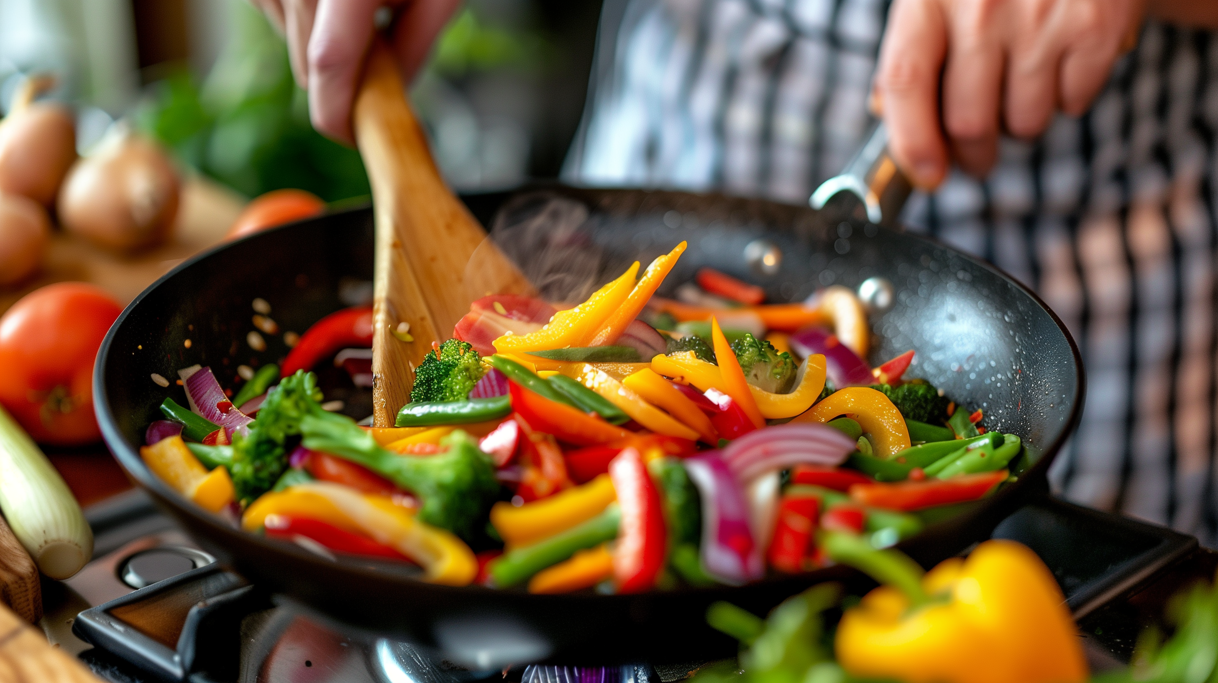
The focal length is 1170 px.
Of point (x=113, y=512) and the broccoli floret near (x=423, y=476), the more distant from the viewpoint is point (x=113, y=512).
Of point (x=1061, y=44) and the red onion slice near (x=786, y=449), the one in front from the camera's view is the red onion slice near (x=786, y=449).
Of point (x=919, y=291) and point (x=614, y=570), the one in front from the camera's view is point (x=614, y=570).
